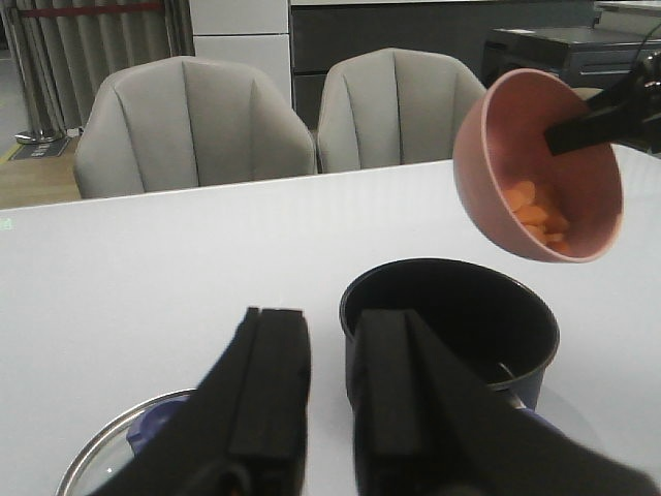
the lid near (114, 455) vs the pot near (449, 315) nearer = the lid
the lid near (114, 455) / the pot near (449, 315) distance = 31.0 centimeters
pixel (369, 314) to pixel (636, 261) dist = 65.4 centimeters
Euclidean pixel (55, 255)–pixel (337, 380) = 43.5 centimeters
